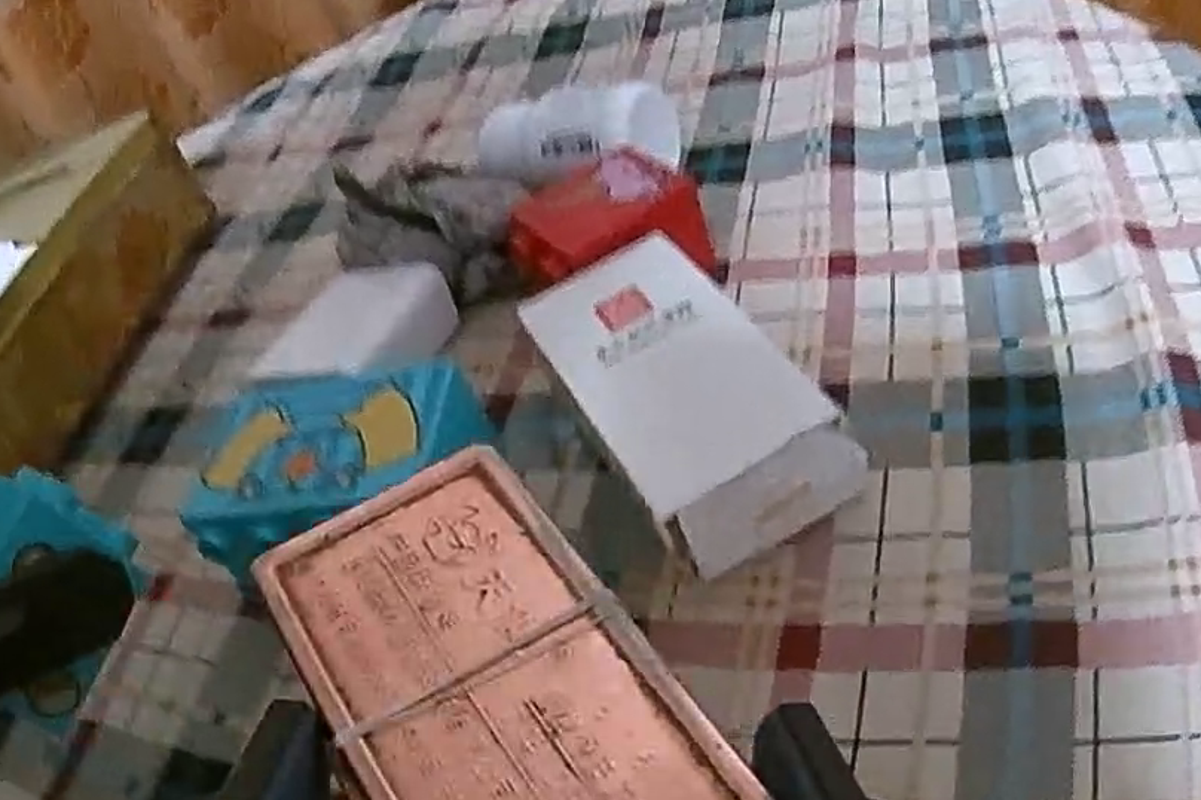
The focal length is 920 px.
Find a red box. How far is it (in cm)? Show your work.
Location: (629, 194)
Edges: (511, 221), (701, 208)
Size in pixels = sqrt((701 - 511)**2 + (221 - 208)**2) = 190 px
Physical size ~ 4.8 cm
Distance from the camera = focal length * physical size / size in pixels = 920 * 4.8 / 190 = 23.2 cm
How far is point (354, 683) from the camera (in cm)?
11.8
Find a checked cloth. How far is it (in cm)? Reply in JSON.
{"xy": [1191, 610], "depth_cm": 12.9}
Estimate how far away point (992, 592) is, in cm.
15.1
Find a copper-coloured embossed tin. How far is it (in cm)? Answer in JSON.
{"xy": [555, 797], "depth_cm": 10.5}
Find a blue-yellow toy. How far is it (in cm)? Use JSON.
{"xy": [299, 448], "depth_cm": 19.7}
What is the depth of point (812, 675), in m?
0.155
